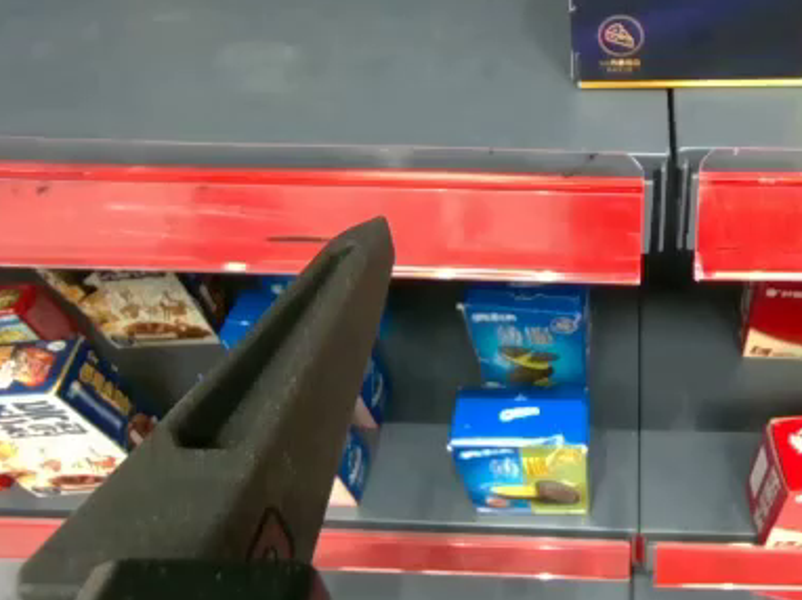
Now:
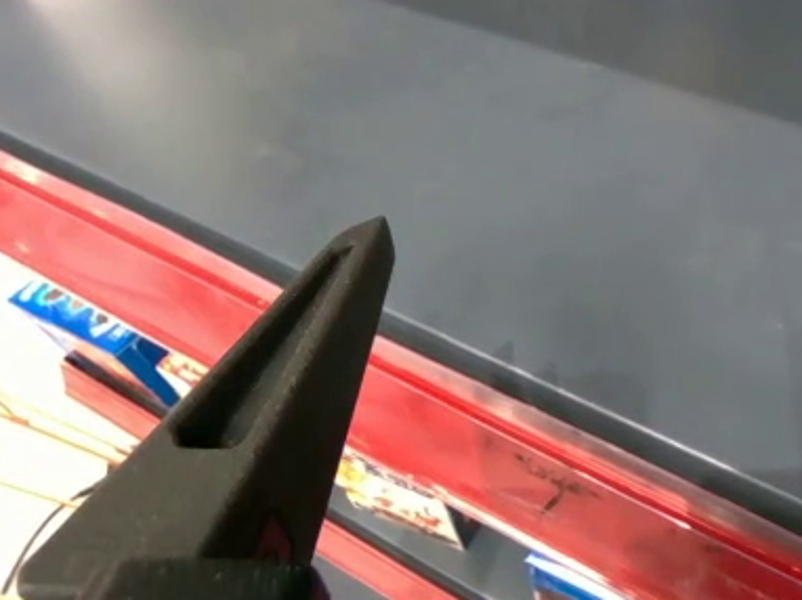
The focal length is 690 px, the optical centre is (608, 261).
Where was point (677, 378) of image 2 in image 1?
[97, 113]
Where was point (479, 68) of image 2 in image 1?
out of view
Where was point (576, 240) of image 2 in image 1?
[22, 60]
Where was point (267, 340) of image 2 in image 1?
on the gripper
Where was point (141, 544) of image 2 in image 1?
on the gripper
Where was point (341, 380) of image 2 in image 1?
on the gripper
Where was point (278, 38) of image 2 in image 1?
out of view
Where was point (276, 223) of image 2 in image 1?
out of view
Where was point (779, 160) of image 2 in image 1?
out of view
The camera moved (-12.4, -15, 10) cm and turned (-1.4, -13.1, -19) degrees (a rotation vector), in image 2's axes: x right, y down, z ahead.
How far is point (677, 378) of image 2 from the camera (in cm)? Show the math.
Same point in image 1: (97, 113)
Lens distortion: small
Without the rotation = (97, 113) rotated by (1.4, 13.1, 19) degrees = (371, -3)
Shift in y = -3 - 378 = -381 px
Pixels from centre = -3 - 261 = -264 px
Depth = (focal length * move down - pixels from centre * move ahead) / shift = (690 * (-15) - (-264) * 10) / (-381) = (-10350 - (-2640)) / (-381) = -7710 / (-381) = 20.2 cm
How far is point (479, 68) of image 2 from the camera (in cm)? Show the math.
Same point in image 1: out of view, so can't triangulate
Depth ≈ 28.8 cm
